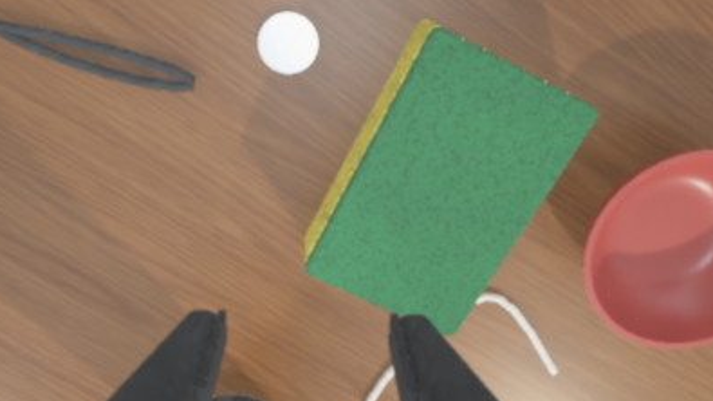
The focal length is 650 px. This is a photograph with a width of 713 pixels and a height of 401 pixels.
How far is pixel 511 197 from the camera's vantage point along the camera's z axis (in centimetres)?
26.0

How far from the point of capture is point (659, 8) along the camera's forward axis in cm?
27.3

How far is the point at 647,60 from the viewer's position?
0.280 meters

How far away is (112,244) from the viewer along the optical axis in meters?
0.293

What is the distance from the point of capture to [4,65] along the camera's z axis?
262 mm

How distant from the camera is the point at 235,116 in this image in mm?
276

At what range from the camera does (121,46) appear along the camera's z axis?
262 mm

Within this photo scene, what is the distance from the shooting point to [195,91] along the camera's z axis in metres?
0.271

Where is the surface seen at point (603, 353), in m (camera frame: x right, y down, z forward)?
(0.121, 0.075, 0.331)

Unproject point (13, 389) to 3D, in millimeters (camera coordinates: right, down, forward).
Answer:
(-174, 95, 317)
